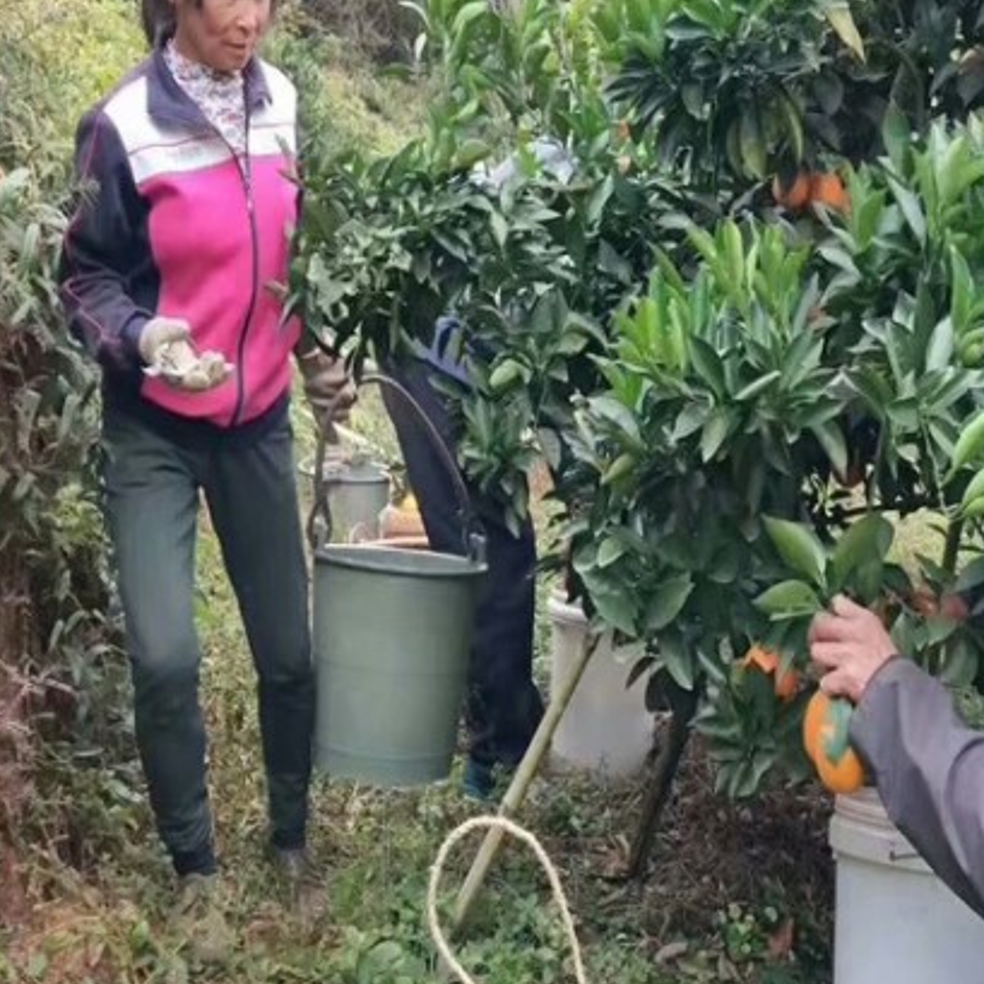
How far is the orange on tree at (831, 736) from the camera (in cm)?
221.3
